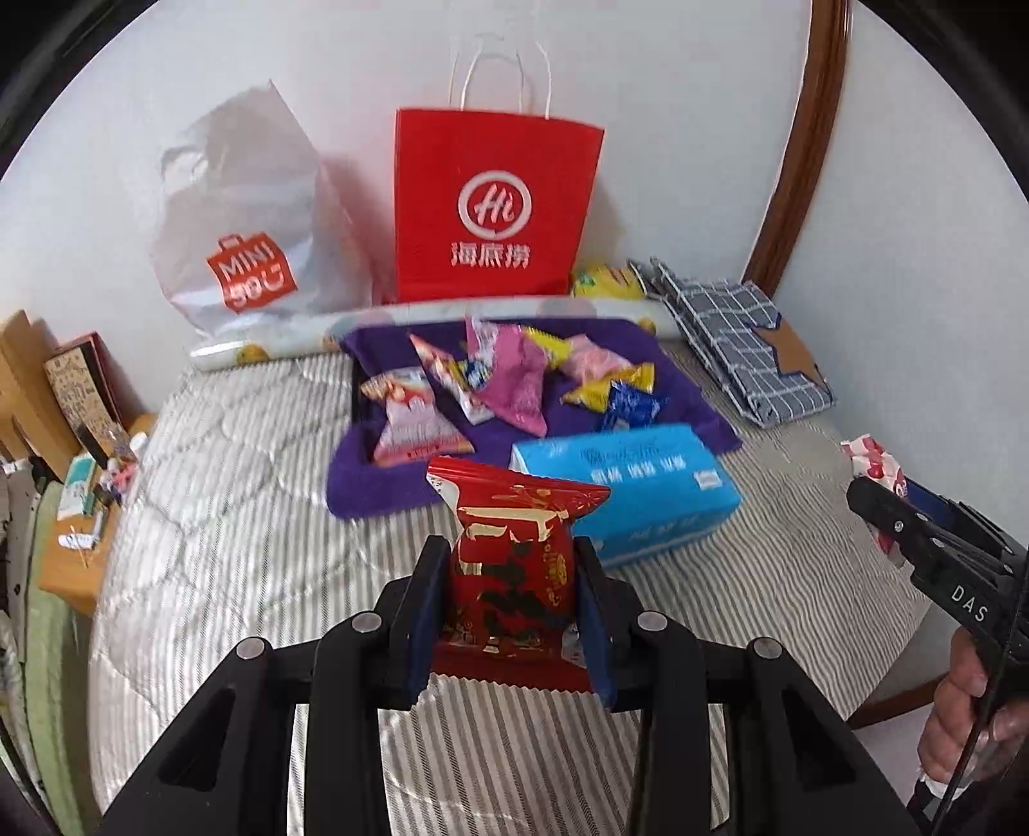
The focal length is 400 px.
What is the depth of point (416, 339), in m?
0.381
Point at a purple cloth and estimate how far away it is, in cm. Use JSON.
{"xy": [362, 489], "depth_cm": 26.0}
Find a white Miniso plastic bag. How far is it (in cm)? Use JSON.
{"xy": [251, 242], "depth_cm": 30.2}
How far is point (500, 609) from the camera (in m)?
0.094
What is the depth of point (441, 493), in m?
0.115
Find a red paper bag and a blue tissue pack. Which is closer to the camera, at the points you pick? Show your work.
Red paper bag: at (491, 193), depth ~ 37.8 cm
Blue tissue pack: at (673, 492), depth ~ 24.8 cm
Comparison: 24.8 < 37.8
Answer: blue tissue pack
